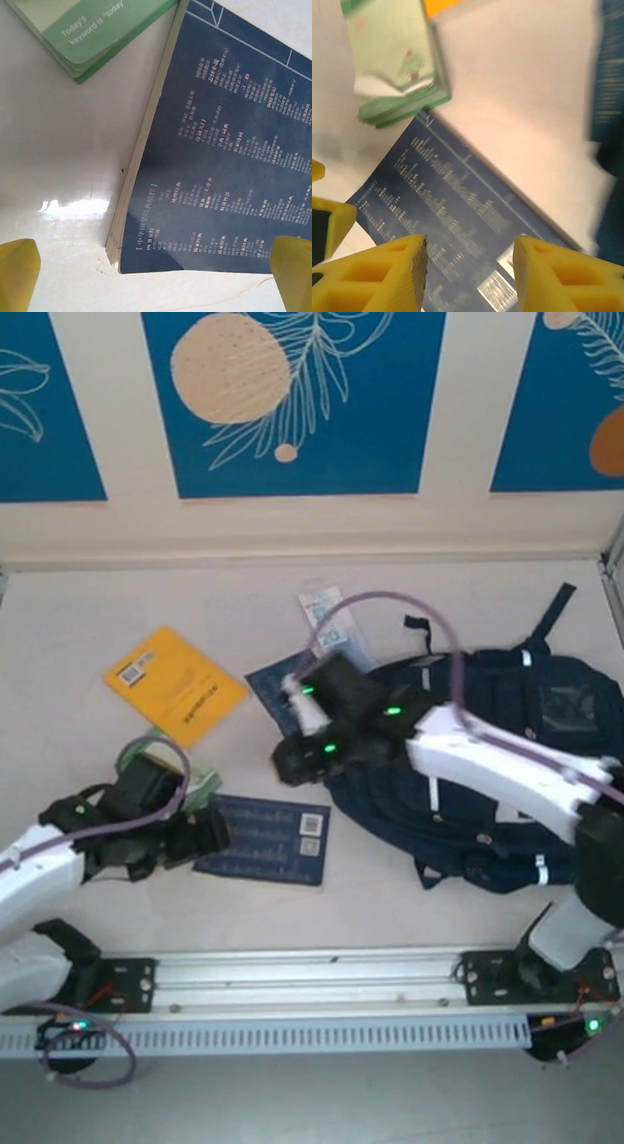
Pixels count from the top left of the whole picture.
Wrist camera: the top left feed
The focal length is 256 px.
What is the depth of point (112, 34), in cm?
8.9
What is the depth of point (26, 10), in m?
0.079
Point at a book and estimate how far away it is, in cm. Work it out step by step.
Location: (247, 176)
Opposite edges: (220, 271), (287, 47)
Size in pixels = sqrt((287 - 220)^2 + (271 - 47)^2) = 234 px
True size ≈ 13.1 cm
Distance from the camera = focal length * true size / size in pixels = 256 * 13.1 / 234 = 14.3 cm
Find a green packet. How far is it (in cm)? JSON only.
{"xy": [91, 33], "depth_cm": 8.6}
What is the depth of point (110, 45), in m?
0.090
